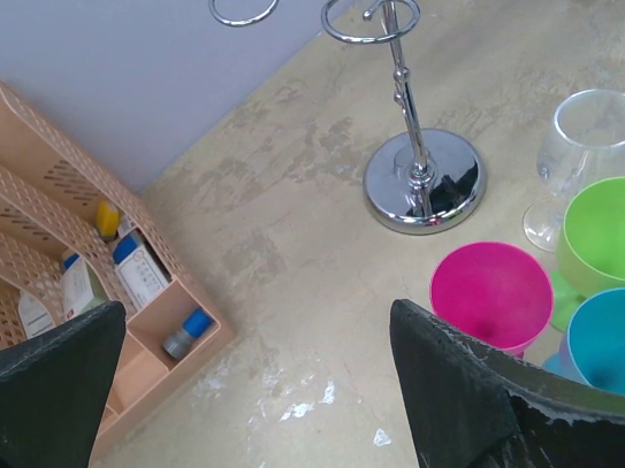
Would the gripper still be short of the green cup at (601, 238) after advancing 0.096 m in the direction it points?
yes

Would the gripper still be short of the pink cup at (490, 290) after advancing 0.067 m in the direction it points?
yes

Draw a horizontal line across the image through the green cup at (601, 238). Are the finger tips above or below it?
below

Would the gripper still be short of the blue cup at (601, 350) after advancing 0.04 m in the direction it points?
yes

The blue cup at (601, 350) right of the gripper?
yes

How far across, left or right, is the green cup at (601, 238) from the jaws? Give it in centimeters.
right by 28.1 cm

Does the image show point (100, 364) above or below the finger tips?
below

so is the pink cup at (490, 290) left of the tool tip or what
no

